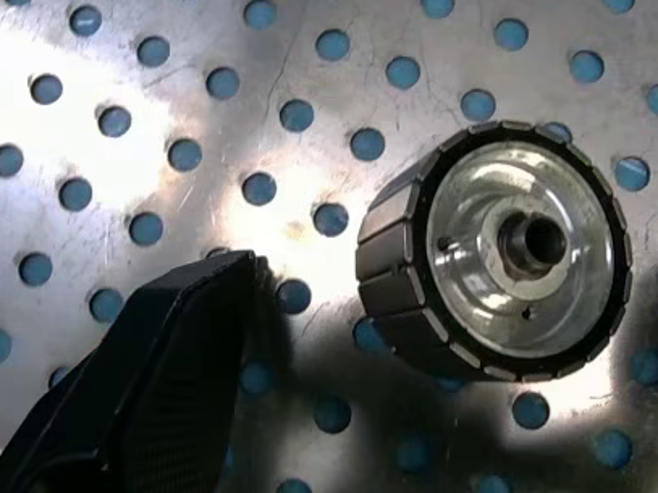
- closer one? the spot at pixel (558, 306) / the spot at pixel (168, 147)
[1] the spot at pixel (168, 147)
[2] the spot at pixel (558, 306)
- 2
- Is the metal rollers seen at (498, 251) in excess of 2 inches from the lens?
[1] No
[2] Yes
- 2
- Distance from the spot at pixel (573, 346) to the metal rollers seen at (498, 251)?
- 0.7 inches.
